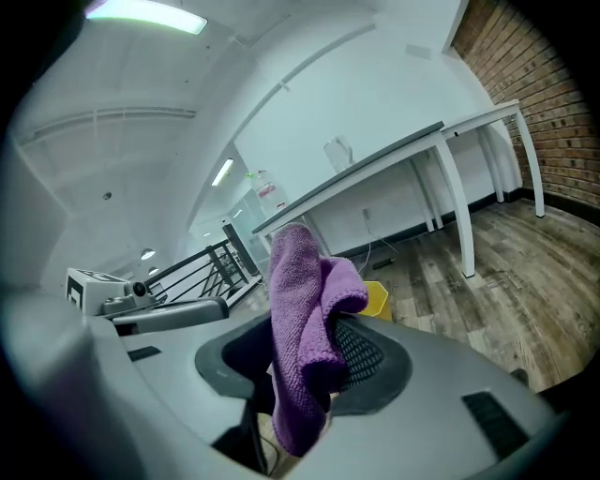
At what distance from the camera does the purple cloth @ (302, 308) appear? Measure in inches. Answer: 3.2 inches.
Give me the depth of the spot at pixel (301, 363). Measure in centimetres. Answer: 6.8 centimetres.
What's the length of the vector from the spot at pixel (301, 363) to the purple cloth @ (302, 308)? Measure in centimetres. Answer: 3.3 centimetres.
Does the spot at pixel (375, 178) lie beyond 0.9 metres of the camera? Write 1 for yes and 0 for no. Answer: 1
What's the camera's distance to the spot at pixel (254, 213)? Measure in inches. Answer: 111.0 inches.
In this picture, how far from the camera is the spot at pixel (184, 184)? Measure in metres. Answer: 2.272 metres.
